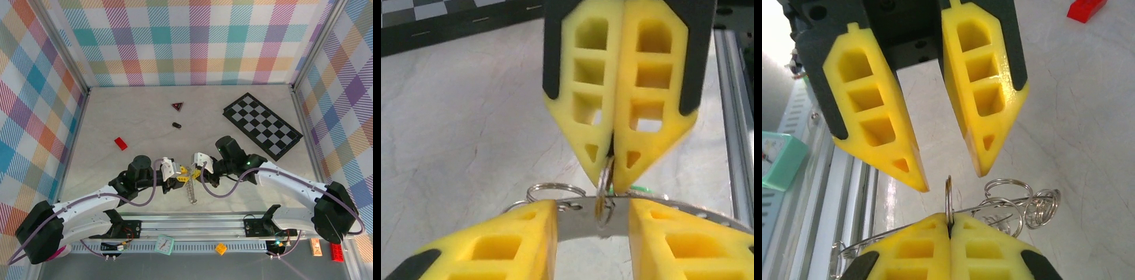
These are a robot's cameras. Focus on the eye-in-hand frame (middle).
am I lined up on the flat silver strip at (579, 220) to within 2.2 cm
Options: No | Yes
Yes
